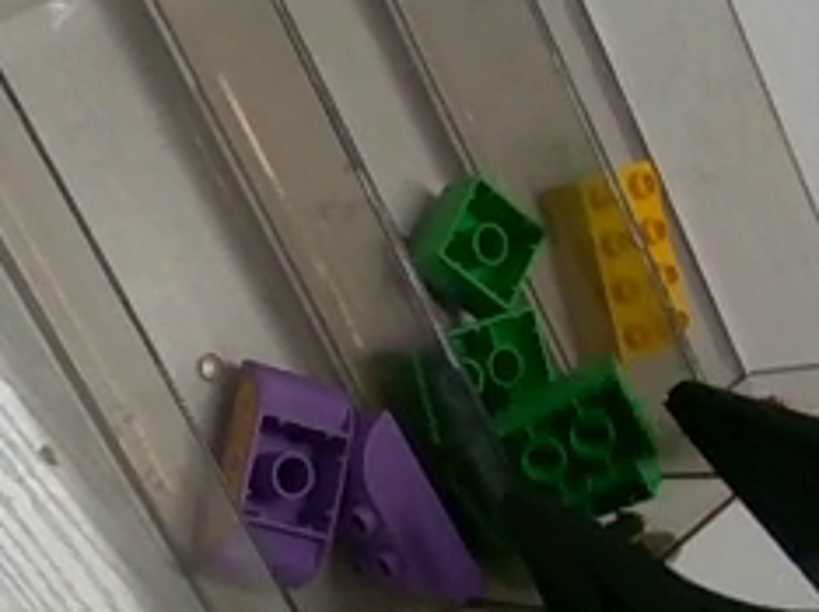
### The green lego at (474, 246) is how far from the purple brick at (397, 529)? Give it in centimetres.
9.5

### Does a 2 cm opening suffice to grasp the green lego at (474, 246) across its width? Answer yes or no.
no

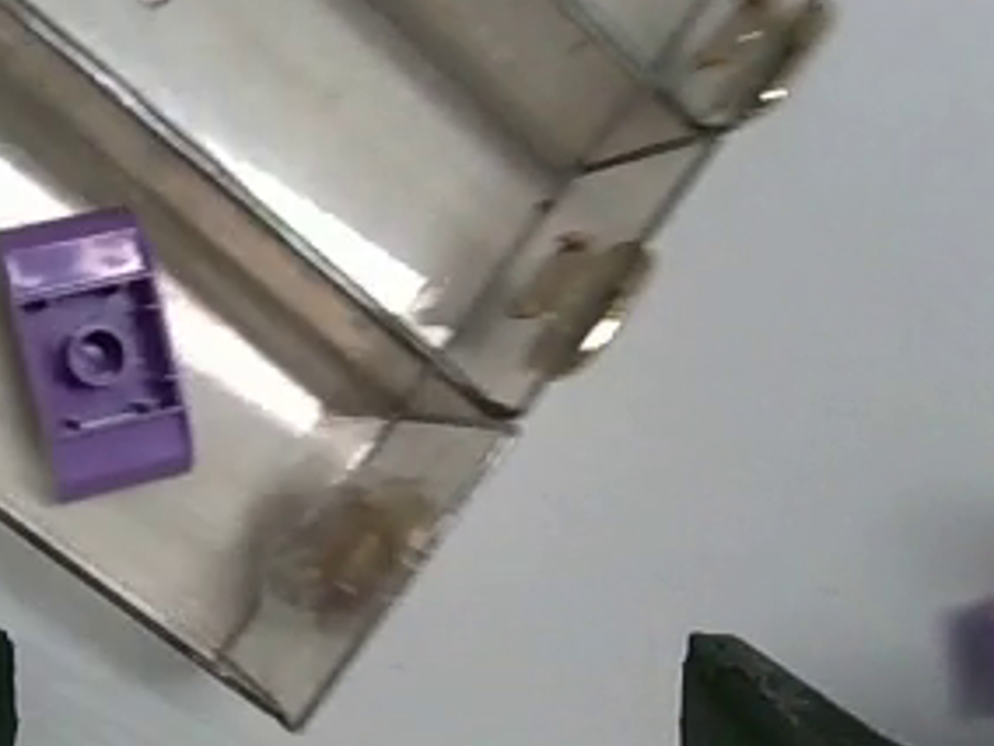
### Does a 7 cm opening suffice to grasp the purple lego at (103, 373) across its width? Answer yes or no.
yes

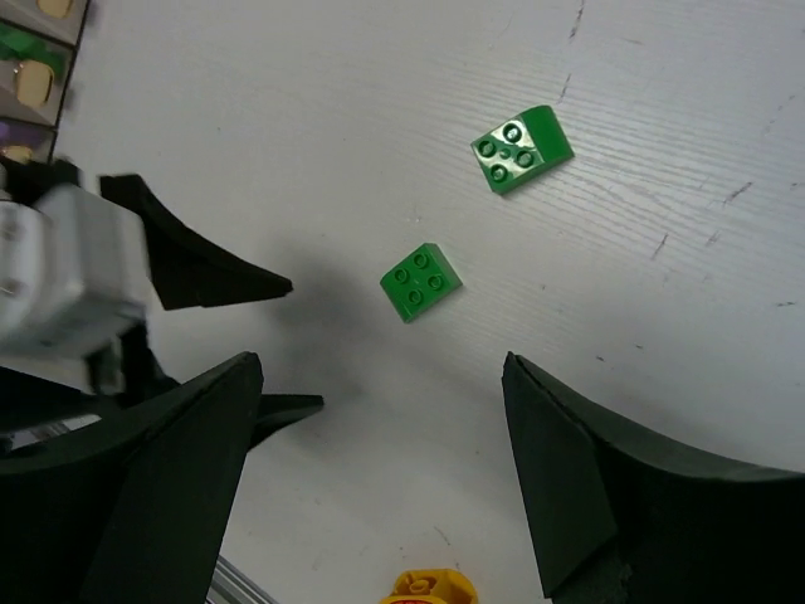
### Does a 8.5 cm opening suffice to grasp the small green plastic brick at (526, 145) across its width? Answer yes or no.
yes

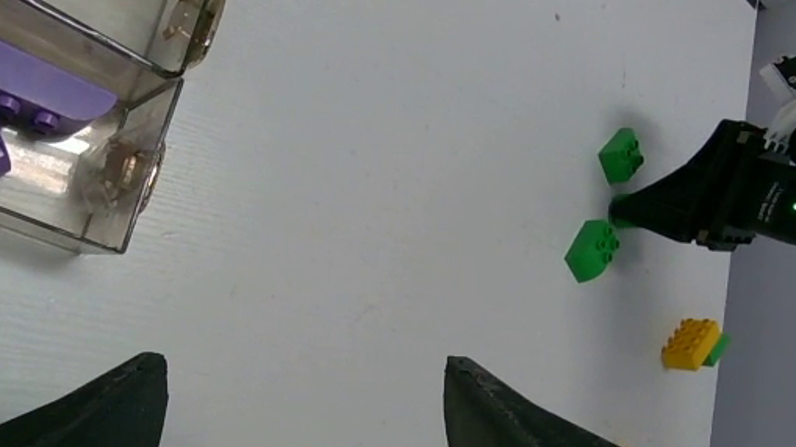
### Does a 6 cm opening suffice to grasp the small green lego at (595, 246) across its width? Answer yes or no.
yes

